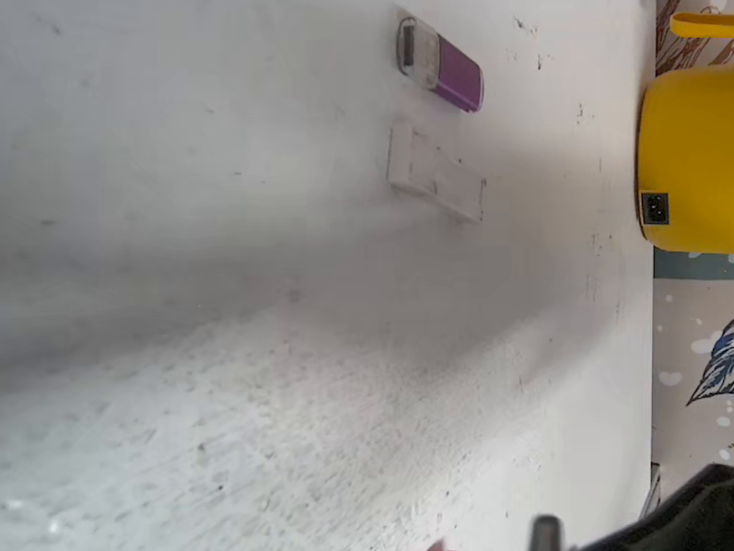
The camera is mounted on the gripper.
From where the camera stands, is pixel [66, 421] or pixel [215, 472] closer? Should be pixel [66, 421].
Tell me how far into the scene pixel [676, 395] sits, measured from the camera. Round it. It's roughly 26 inches from the lens.
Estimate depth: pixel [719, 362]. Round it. I'd estimate 25 inches.
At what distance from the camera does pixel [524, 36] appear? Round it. The camera is 12 inches from pixel [524, 36].
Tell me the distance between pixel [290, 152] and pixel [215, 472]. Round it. Close to 3 inches.
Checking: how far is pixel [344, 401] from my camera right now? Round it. That's 7 inches.
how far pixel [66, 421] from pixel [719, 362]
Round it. Just about 26 inches.
